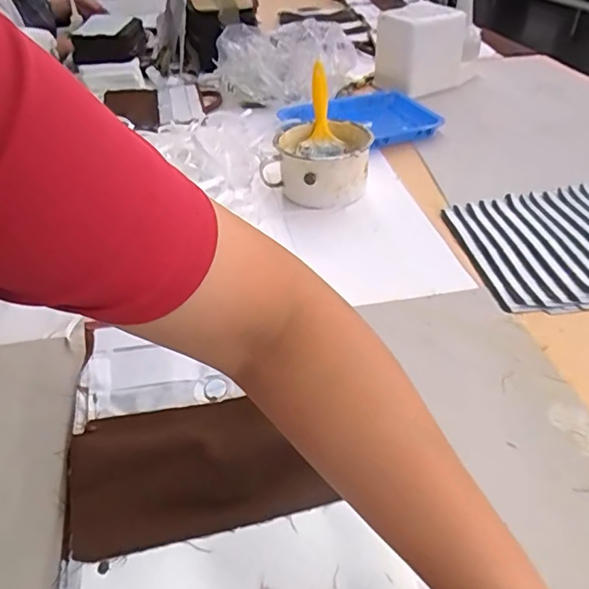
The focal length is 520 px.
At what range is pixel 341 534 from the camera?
1.300ft

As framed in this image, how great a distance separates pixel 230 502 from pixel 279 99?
0.947 m

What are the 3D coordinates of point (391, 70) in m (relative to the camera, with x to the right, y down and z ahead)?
(0.234, -0.539, 1.252)

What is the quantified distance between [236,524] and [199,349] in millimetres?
189

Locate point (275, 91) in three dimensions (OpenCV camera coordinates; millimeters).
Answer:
(-42, -458, 1170)

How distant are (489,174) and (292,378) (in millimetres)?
1110

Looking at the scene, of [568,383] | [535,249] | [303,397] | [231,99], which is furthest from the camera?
[231,99]

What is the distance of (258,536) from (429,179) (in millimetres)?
657

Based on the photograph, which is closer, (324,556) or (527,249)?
(324,556)

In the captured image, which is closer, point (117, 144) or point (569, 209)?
point (117, 144)

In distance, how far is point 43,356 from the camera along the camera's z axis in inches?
21.46

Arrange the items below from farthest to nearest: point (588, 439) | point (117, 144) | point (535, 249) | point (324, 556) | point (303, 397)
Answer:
1. point (535, 249)
2. point (588, 439)
3. point (324, 556)
4. point (303, 397)
5. point (117, 144)

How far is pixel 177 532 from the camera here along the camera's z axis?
1.308 ft

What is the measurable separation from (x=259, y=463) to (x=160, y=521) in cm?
8.7

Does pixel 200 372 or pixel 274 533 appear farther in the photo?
pixel 200 372

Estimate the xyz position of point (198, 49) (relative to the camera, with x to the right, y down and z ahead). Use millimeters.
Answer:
(-241, -612, 1299)

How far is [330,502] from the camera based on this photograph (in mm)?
414

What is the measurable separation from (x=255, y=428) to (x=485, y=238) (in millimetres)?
461

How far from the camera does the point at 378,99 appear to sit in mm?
1150

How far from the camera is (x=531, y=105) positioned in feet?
3.778

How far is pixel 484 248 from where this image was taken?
28.24 inches

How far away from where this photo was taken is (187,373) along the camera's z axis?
1.593 ft

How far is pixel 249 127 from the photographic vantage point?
1124mm
